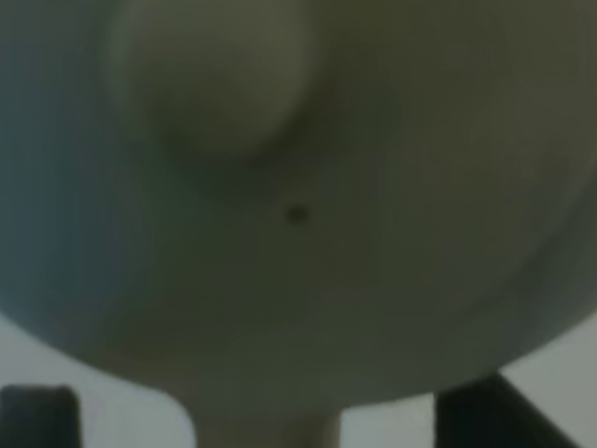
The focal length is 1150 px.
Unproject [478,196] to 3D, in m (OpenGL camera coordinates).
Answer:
(0.013, 0.002, -0.083)

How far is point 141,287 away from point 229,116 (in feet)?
0.056

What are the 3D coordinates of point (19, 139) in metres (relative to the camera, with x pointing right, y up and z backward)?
(-0.020, 0.006, -0.083)

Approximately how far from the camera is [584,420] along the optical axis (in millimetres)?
173

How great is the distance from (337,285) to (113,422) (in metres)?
0.098

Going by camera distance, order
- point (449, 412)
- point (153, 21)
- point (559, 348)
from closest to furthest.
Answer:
point (153, 21) < point (449, 412) < point (559, 348)

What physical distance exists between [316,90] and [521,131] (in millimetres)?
15

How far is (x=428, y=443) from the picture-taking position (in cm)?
10.4

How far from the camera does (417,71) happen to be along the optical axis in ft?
0.256

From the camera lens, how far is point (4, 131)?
83mm

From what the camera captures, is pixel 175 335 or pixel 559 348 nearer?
pixel 175 335

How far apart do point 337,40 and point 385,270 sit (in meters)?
0.018

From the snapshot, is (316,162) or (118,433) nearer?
(316,162)

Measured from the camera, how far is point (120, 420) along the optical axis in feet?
0.579

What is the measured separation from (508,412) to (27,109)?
0.051 meters

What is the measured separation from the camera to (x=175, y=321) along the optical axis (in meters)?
0.090

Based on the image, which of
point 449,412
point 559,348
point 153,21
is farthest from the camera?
point 559,348

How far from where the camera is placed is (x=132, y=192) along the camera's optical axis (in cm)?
8.3

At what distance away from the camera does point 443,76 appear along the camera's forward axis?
0.079 m

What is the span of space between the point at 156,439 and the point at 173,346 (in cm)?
9.0

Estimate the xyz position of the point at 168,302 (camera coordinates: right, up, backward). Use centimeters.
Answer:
(-1.0, -0.6, -8.9)

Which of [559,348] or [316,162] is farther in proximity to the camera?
[559,348]

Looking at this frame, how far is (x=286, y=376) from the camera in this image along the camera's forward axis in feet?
0.308
